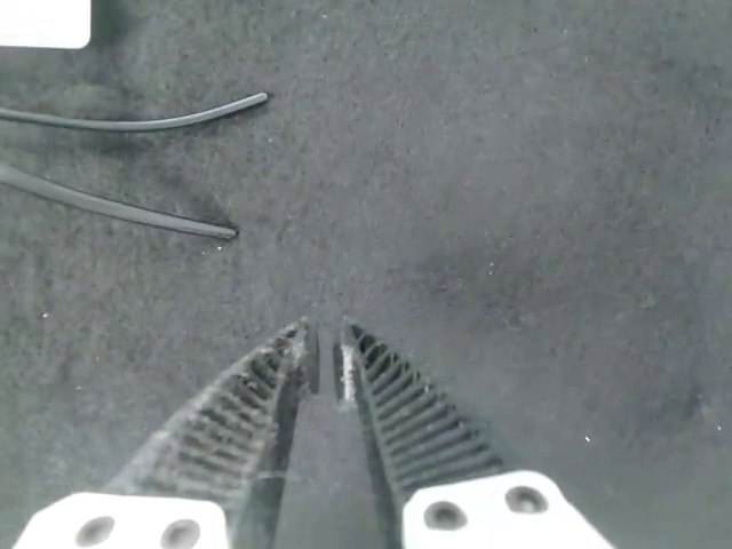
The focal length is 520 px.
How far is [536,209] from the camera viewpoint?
0.181 meters

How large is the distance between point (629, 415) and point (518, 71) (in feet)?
0.435

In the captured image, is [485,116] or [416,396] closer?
[416,396]

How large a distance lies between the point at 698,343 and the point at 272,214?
16.4 cm

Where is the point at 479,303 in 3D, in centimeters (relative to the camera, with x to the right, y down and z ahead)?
(4.2, 1.3, 18.4)

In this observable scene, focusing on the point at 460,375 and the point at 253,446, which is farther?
the point at 460,375

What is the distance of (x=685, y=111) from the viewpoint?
0.596 ft

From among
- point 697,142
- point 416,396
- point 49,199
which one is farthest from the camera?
point 697,142

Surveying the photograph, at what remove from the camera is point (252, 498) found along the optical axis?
8.2cm

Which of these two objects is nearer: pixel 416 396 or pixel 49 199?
pixel 416 396

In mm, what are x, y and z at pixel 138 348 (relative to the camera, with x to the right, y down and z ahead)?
(-73, 27, 173)

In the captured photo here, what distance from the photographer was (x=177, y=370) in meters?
0.175

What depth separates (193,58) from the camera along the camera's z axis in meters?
0.162

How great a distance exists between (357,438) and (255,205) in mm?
89

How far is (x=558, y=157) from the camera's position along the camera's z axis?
0.588ft

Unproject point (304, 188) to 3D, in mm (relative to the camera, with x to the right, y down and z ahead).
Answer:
(-18, -26, 171)

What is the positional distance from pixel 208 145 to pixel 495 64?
98 millimetres

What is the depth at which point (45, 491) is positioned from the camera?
176 mm

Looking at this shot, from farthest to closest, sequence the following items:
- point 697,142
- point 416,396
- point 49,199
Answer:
point 697,142
point 49,199
point 416,396

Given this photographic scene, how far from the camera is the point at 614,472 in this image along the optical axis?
7.84 inches

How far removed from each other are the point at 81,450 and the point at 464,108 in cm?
17.2

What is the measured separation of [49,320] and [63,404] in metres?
0.028

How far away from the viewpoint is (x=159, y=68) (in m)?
0.162
